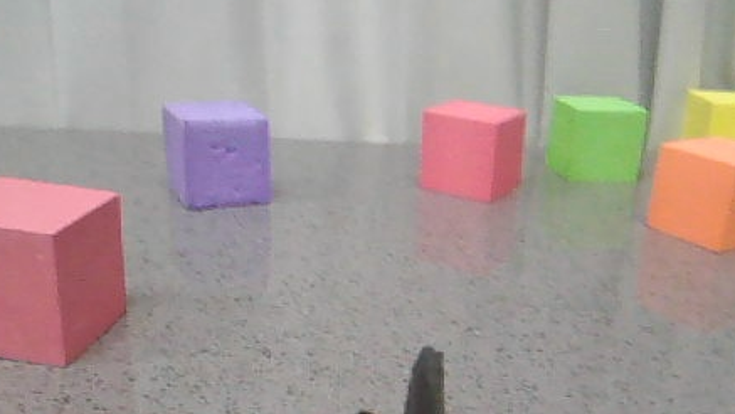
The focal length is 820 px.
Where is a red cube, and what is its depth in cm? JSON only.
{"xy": [22, 254], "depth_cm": 33.7}
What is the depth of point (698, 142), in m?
0.575
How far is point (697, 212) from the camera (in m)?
0.555
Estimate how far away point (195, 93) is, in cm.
74.8
